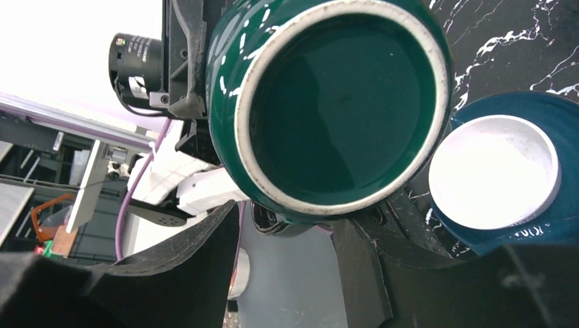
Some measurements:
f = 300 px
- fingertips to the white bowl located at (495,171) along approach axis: 87 millimeters
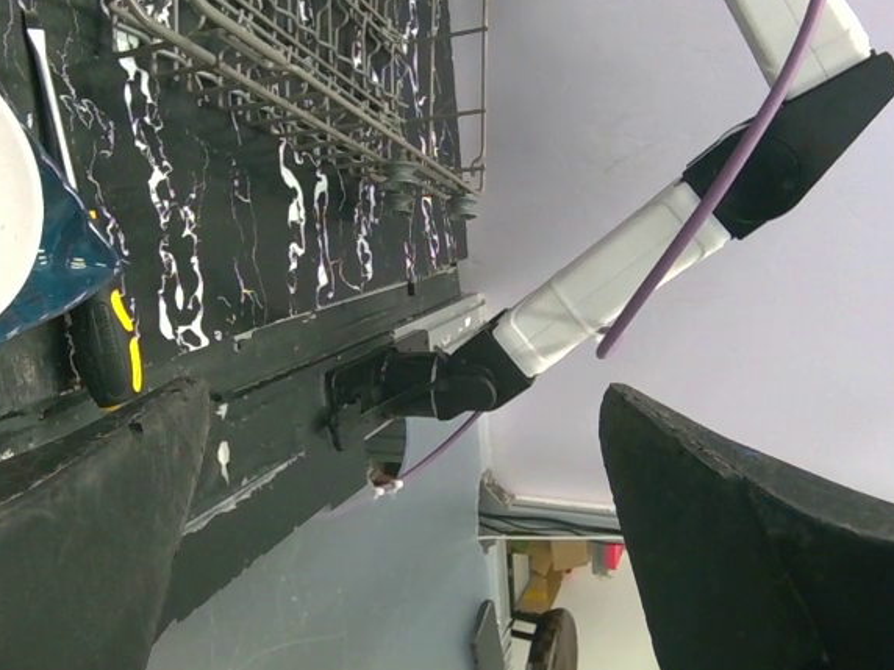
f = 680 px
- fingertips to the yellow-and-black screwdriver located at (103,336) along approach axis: 123 millimeters
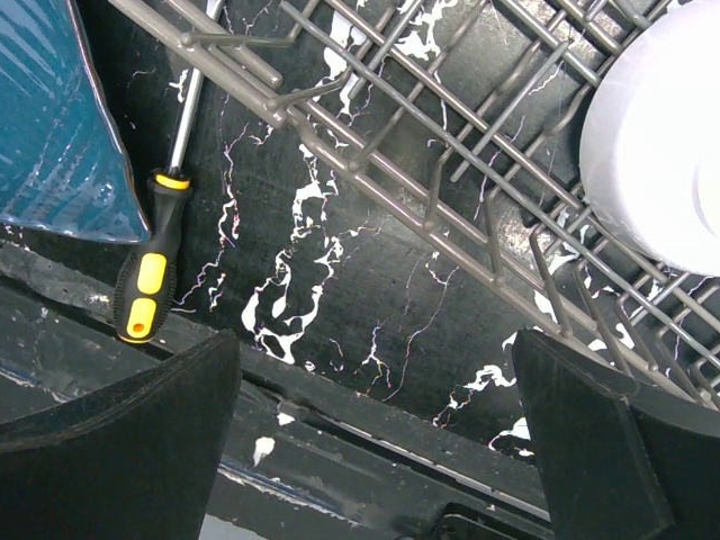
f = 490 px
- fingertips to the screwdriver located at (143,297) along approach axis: 78 millimeters
